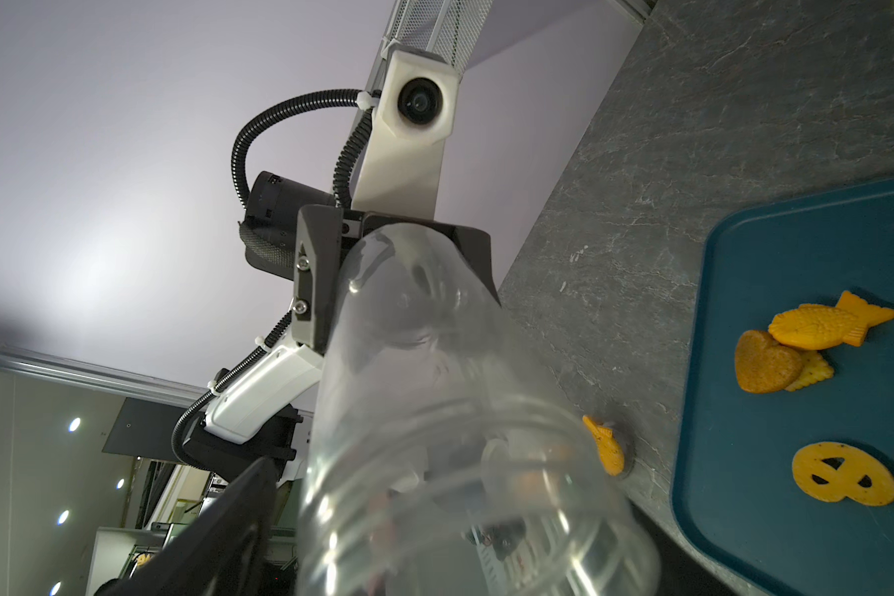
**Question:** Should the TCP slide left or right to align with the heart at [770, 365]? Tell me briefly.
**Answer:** The heart at [770, 365] is positioned to the gripper's right.

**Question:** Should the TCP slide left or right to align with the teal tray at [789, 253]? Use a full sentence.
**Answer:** The teal tray at [789, 253] is positioned to the gripper's right.

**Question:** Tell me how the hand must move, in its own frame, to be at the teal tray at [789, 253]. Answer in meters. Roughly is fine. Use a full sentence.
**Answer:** It's 0.33 meters to the right, 0.02 meters down and 0.22 meters forward.

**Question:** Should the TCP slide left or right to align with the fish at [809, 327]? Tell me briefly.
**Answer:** The fish at [809, 327] is positioned to the gripper's right.

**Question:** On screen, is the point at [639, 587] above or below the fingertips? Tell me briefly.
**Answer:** In the image, the point at [639, 587] is below the fingertips.

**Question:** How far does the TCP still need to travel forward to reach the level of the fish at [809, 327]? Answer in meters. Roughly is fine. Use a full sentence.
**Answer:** Ignoring sideways offset, the fish at [809, 327] is ahead of the fingertips along the tool axis by 0.16 meters.

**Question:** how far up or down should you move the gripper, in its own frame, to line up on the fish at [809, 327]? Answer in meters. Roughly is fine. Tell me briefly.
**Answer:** It's 0.05 meters down in the gripper's frame.

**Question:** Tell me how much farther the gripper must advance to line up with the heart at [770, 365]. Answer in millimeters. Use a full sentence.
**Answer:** Along the gripper's pointing direction, the heart at [770, 365] lies ahead of the fingertips by 160 millimeters.

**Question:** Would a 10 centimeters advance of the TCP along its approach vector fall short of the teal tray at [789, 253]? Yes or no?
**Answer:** yes

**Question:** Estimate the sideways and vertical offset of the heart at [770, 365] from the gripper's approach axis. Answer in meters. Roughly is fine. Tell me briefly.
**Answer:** Move 0.29 meters to the right and 0.09 meters down.

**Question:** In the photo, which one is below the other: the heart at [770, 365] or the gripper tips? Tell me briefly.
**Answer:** In the photo, the gripper tips are below the heart at [770, 365].

